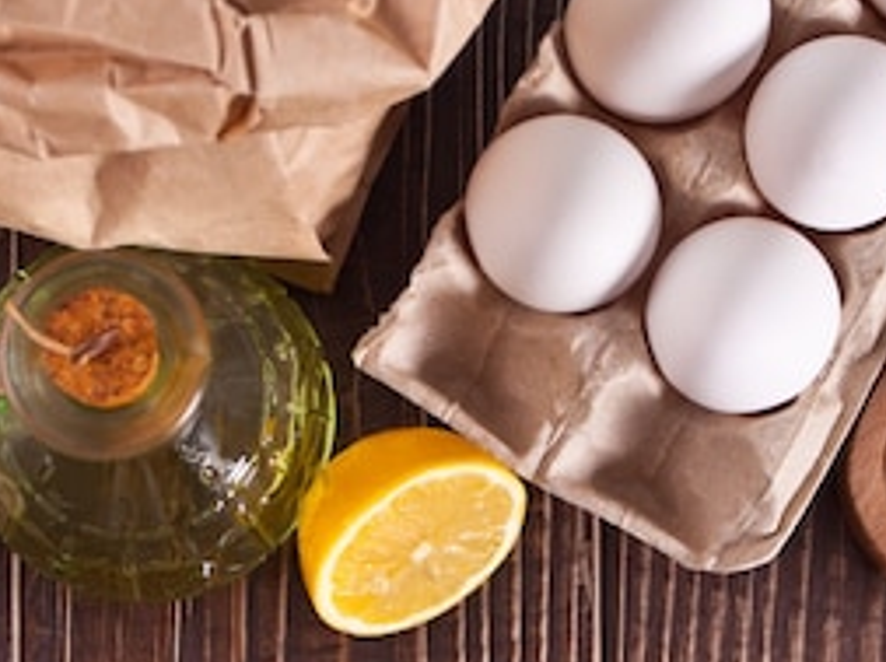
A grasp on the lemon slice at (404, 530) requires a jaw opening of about five centimetres.
